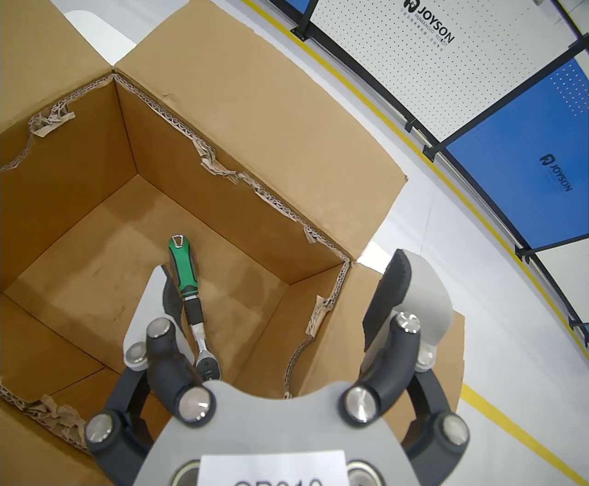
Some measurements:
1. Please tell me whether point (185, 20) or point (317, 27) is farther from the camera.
point (317, 27)
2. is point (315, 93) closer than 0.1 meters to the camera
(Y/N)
N
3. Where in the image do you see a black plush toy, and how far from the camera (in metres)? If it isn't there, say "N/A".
N/A
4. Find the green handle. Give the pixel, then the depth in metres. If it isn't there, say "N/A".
(184, 271), 0.29 meters
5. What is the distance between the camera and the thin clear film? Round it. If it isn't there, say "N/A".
N/A
